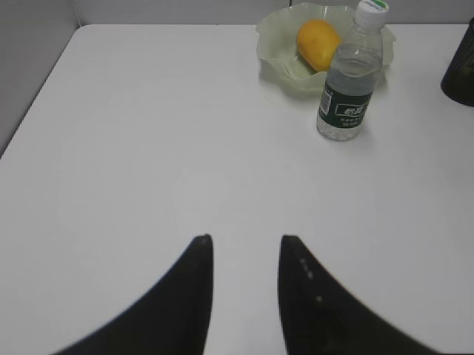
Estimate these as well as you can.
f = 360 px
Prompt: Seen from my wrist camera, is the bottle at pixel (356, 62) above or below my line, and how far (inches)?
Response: up: 1.5

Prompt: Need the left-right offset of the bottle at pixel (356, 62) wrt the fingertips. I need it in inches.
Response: right: 4.9

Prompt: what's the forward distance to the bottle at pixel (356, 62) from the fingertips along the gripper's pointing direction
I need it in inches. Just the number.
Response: 12.3

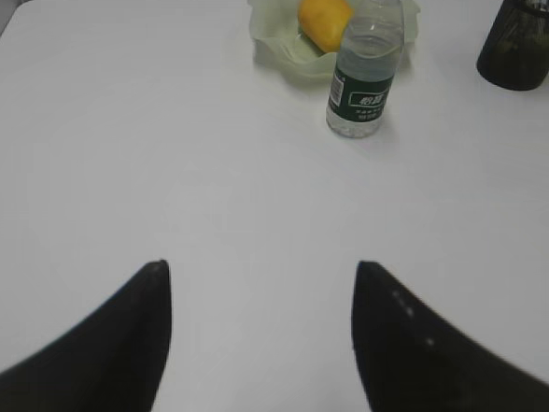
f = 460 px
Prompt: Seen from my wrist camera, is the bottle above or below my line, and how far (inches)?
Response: up: 1.2

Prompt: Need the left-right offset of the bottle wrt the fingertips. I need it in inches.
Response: right: 4.1

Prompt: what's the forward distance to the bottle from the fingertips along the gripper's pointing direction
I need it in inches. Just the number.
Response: 12.7

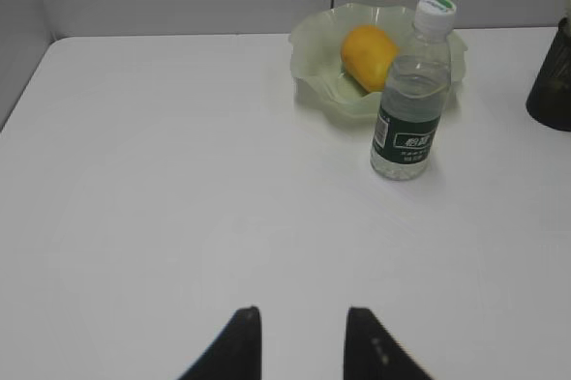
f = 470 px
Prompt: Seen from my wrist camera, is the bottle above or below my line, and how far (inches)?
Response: up: 1.2

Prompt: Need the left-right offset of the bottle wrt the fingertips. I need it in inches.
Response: right: 4.1

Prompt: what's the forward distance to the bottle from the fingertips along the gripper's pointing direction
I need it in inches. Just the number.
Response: 12.7

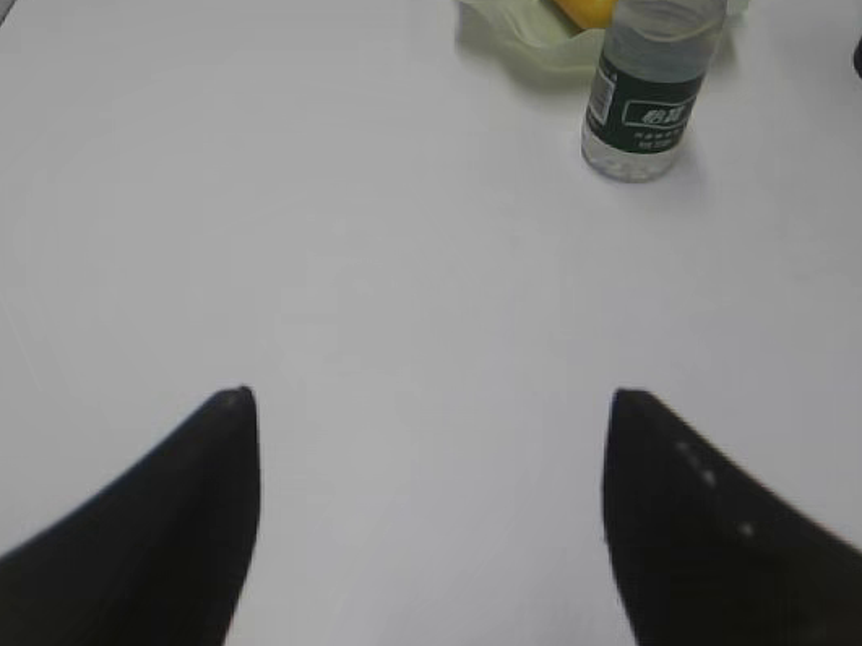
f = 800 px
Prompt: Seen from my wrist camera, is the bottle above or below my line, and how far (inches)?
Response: up: 1.3

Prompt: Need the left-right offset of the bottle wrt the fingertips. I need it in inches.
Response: right: 4.9

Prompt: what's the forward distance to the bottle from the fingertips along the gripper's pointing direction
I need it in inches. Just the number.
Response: 12.3

